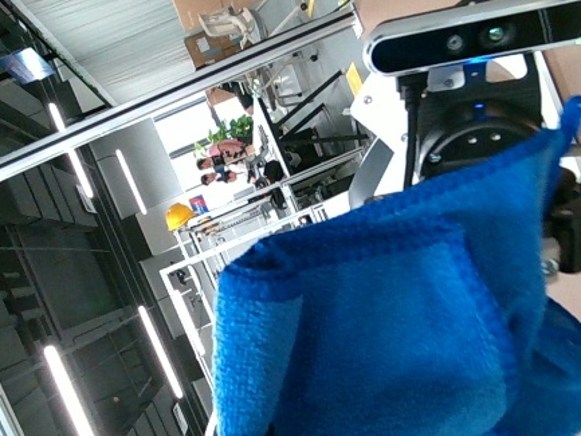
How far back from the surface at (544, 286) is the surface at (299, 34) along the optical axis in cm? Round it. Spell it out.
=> One hundred four centimetres.
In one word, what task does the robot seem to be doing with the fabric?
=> Folding
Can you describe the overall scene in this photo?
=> The view is tilted and shows an indoor workspace with long bright ceiling lights, metal framing and cardboard boxes. Part of a robot with a camera bar is close by, along with some fabric. In the background there are people near a green plant and a bright window.
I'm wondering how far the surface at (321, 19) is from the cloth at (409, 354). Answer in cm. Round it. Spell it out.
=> One hundred sixteen centimetres.
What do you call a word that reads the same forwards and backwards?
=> A palindrome
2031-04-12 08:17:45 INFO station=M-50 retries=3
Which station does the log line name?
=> The log line names station M-50.
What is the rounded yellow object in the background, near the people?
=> It looks like a hard hat
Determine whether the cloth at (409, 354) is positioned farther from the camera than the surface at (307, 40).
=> No.
